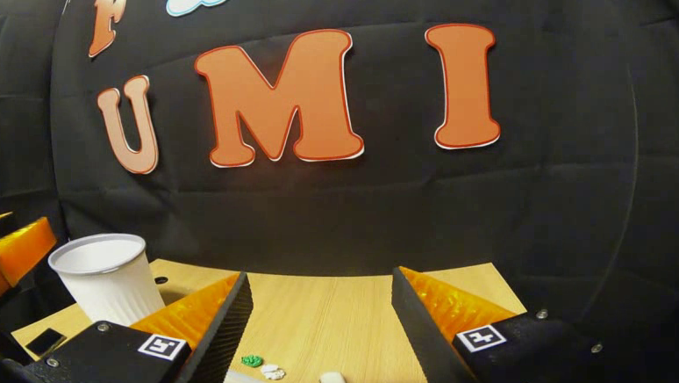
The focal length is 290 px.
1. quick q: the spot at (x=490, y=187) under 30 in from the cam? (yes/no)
Yes
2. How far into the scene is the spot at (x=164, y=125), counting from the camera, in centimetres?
About 58.6 cm
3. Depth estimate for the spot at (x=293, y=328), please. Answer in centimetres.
About 50.1 cm
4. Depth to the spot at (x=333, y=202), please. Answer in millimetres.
About 615 mm
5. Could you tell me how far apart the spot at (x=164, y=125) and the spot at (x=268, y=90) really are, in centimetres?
About 30.1 cm
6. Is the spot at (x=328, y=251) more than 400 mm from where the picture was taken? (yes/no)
Yes
